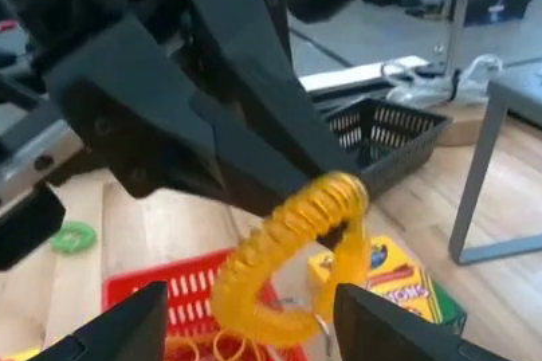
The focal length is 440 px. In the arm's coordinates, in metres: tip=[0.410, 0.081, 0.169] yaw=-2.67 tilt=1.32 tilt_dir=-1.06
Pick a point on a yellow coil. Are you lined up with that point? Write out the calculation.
Yellow coil: at (330, 203)
Spot straight below the gripper: (258, 298)
Error right in the image ≈ 0.018 m
Error up in the image ≈ 0.002 m
Image right, in the arm's axes = (cos(yaw), sin(yaw)) = (cos(-2.67), sin(-2.67)) = (-0.891, -0.454)
Image up, in the arm's axes = (-sin(yaw), cos(yaw)) = (0.454, -0.891)
Move = error right × image right + error up × image up = 0.018 × (-0.891, -0.454) + 0.002 × (0.454, -0.891) = (-0.015, -0.010) m
Target = tip + move = (0.410, 0.081) + (-0.015, -0.010) = (0.395, 0.071) m
Distance to move = √((-0.015)² + (-0.010)²) = 0.018 m
Lined up (within 0.02 m)? 0.018 < 0.02, so yes
